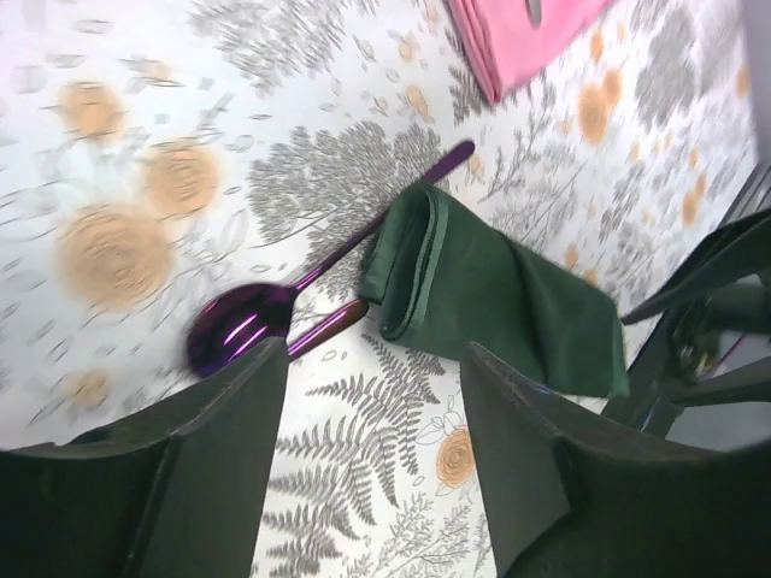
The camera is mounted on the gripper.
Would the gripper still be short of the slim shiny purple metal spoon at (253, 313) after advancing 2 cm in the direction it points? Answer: yes
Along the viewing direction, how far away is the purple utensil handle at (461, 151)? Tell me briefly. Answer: Close to 29.2 cm.
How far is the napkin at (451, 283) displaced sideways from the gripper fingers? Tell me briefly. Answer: Roughly 4.2 cm right for the napkin at (451, 283).
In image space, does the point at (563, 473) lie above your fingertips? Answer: No.
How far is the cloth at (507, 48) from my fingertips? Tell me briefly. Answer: Estimated at 24.1 cm.
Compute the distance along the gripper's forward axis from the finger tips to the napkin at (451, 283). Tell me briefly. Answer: Still 8.9 cm.
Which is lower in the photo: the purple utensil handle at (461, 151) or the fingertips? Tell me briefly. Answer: In the photo, the fingertips appear lower than the purple utensil handle at (461, 151).
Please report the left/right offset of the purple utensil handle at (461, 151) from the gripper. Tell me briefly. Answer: That's 5.3 cm right.
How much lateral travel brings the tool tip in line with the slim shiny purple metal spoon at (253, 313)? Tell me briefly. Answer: Approximately 5.3 cm left.
